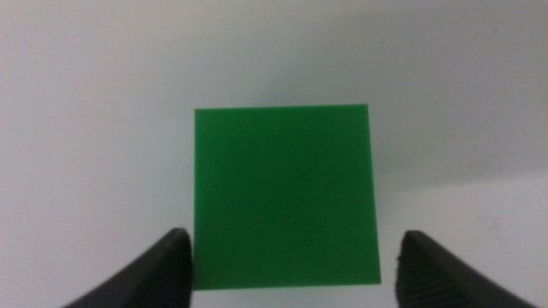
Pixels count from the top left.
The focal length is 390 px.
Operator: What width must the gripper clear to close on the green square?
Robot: 4.9 cm
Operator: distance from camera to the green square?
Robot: 10.8 cm
